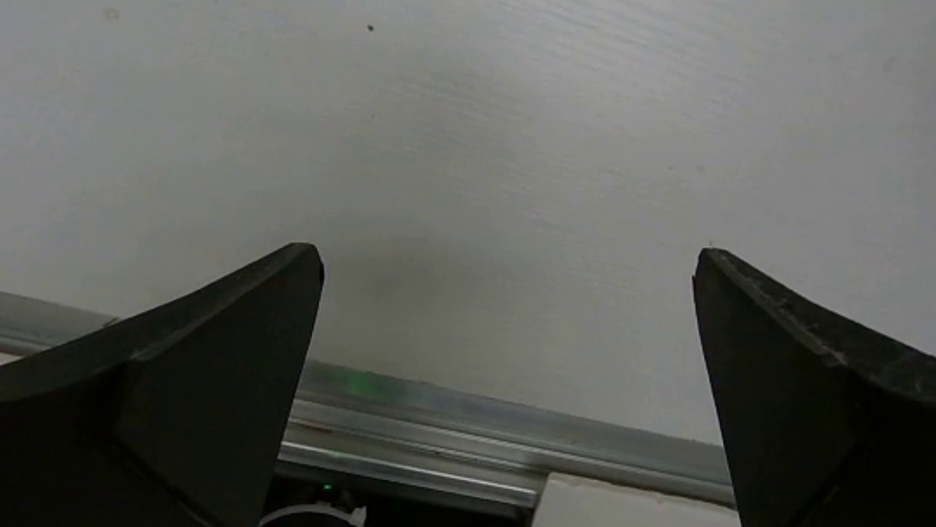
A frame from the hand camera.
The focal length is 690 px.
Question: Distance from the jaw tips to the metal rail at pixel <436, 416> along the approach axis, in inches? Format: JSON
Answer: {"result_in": 1.6}

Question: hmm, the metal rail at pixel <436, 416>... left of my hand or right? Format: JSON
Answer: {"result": "left"}

